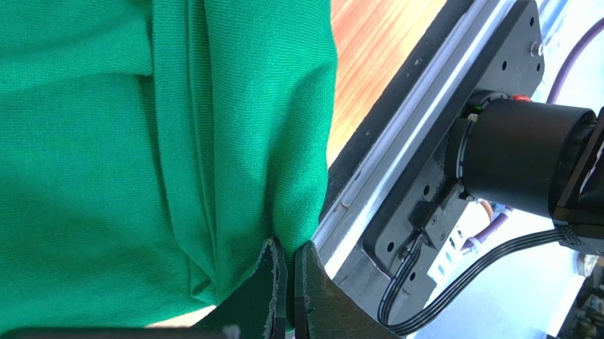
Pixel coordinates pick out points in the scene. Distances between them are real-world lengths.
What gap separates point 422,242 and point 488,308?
0.619 ft

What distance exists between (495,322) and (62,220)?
1.373 feet

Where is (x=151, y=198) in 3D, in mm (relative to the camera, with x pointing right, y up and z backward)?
(-52, -10, -145)

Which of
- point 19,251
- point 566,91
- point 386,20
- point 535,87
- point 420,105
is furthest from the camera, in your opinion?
point 566,91

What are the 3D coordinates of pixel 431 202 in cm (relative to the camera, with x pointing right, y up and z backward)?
(7.8, -2.0, -25.7)

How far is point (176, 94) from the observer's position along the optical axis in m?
0.138

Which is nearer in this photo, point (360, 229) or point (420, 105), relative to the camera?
point (360, 229)

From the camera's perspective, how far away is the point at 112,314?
0.473 ft

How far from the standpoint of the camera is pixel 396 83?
25.1 cm

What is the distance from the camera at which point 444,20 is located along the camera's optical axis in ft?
0.878

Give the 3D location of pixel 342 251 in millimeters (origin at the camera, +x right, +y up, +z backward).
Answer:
(21, -44, -225)

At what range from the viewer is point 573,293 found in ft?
2.105

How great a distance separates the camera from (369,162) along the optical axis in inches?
9.92

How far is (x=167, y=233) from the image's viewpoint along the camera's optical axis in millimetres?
152

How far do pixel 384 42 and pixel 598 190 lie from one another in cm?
11.7

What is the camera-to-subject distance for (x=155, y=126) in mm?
142

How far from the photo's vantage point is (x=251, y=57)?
0.129m

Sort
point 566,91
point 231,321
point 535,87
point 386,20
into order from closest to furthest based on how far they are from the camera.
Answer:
point 231,321
point 386,20
point 535,87
point 566,91

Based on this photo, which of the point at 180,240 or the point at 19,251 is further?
the point at 180,240

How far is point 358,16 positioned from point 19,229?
0.155 m

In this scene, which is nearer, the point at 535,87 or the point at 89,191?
the point at 89,191

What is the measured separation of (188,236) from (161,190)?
0.062ft

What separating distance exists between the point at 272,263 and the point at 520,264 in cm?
39.2
